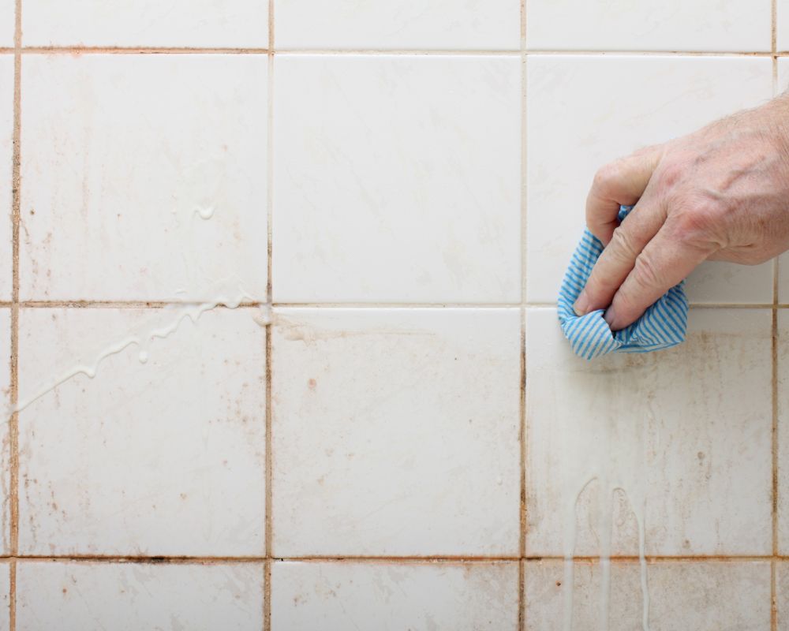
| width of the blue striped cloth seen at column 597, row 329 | 0.076 m. |
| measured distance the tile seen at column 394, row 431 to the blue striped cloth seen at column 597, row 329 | 0.136 m. |
